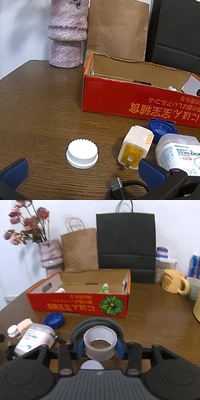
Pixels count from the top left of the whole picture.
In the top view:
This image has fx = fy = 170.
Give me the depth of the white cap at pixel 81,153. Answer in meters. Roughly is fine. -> 0.21
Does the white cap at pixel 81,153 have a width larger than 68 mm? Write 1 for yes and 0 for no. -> 0
